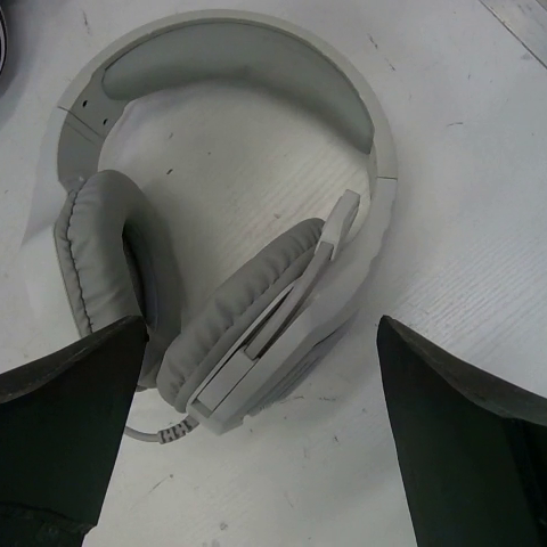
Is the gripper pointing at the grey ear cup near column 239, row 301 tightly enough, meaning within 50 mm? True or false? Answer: True
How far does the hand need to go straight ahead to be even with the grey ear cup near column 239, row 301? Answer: About 0.026 m.
